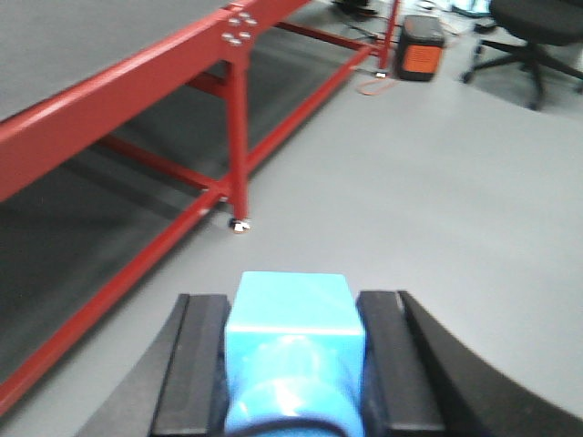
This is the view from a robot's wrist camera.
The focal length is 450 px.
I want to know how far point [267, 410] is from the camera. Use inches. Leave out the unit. 3.4
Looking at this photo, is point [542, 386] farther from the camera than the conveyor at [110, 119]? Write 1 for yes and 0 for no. 1
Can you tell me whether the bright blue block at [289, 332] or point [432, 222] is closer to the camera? bright blue block at [289, 332]
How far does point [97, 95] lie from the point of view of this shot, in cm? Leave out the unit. 80.0
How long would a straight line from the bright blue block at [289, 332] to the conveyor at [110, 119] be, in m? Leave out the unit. 0.824
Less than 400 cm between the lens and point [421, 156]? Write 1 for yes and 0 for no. 1
